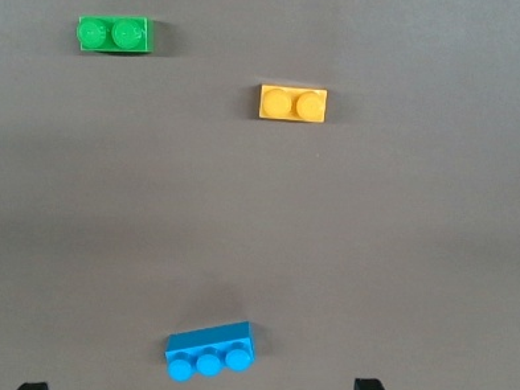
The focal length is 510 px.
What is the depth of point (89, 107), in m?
0.526
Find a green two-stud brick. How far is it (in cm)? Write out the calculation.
Position in the image: (117, 35)
Opposite edges: (77, 34), (152, 34)
Size in pixels = 152 - 77 = 75 px
True size ≈ 6.8 cm
Depth = focal length · true size / size in pixels = 510 · 6.8 / 75 = 46.2 cm
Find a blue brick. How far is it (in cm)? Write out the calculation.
Position in the image: (211, 349)
Opposite edges: (167, 359), (253, 344)
Size in pixels = √((253 - 167)² + (359 - 344)²) = 87 px
True size ≈ 9.4 cm
Depth = focal length · true size / size in pixels = 510 · 9.4 / 87 = 55.1 cm
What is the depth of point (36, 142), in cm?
53.5
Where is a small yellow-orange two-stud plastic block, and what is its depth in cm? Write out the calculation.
Position in the image: (281, 103)
Opposite edges: (261, 100), (325, 105)
Size in pixels = √((325 - 261)² + (105 - 100)²) = 64 px
True size ≈ 6.0 cm
Depth = focal length · true size / size in pixels = 510 · 6.0 / 64 = 47.8 cm
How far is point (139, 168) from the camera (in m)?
0.543
